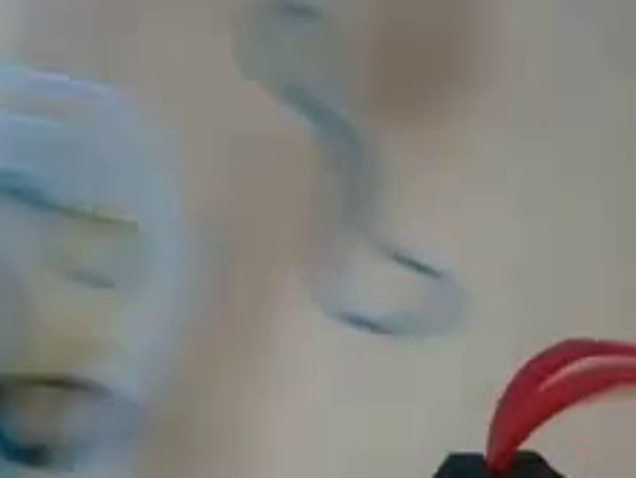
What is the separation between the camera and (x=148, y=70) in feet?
1.252

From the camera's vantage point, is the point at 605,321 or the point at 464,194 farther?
the point at 464,194

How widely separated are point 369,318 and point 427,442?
4.9 centimetres

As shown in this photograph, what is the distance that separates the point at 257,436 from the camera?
1.066 ft

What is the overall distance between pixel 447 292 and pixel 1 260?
170 mm

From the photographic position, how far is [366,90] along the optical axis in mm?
363

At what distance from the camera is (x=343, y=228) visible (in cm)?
34.5

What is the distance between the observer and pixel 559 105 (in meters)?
0.348

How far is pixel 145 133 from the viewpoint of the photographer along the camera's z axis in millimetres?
372

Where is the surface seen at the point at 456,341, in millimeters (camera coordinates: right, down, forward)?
(49, 36, 324)

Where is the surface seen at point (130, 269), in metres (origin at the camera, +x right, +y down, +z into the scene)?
(-0.069, 0.012, 0.353)

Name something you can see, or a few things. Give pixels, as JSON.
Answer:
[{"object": "red rubber band", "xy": [605, 375]}]

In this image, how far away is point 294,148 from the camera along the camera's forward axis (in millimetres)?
360

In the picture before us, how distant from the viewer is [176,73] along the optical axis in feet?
1.243

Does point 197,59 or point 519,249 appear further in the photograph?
point 197,59

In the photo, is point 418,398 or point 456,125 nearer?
point 418,398

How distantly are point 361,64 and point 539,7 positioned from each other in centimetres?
7.2

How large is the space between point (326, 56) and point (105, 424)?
163 mm
